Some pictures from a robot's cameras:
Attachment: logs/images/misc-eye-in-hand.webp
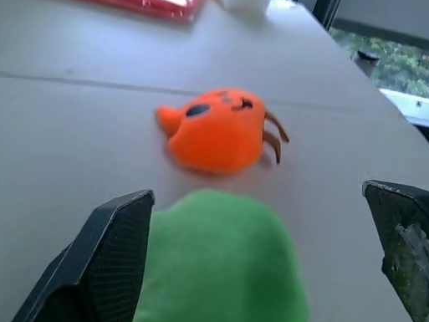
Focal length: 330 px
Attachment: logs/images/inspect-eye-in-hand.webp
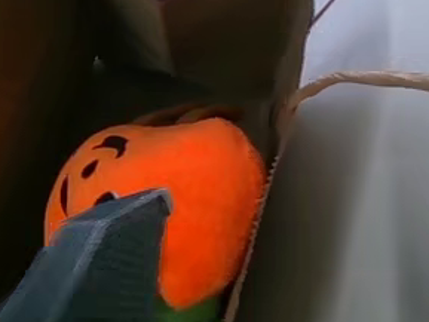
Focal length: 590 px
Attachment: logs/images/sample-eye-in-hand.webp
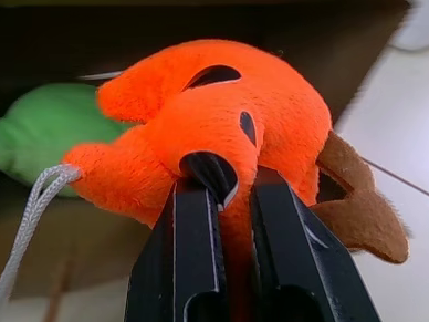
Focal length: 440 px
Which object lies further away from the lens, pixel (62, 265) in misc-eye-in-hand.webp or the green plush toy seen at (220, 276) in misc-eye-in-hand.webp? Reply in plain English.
That would be the green plush toy seen at (220, 276) in misc-eye-in-hand.webp.
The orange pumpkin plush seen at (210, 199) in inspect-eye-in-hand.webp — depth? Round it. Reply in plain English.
Roughly 0.19 m.
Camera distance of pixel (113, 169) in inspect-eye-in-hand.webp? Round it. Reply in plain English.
0.21 m from the camera.
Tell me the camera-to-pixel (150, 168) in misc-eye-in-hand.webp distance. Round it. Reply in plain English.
Depth: 0.21 m.
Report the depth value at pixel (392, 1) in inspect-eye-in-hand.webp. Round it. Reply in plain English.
I'd estimate 0.23 m.
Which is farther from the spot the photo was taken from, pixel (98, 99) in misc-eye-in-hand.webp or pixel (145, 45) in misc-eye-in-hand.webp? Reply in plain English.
I think pixel (145, 45) in misc-eye-in-hand.webp.
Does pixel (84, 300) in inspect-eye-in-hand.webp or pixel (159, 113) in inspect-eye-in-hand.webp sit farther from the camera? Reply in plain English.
Pixel (159, 113) in inspect-eye-in-hand.webp is the farther one.
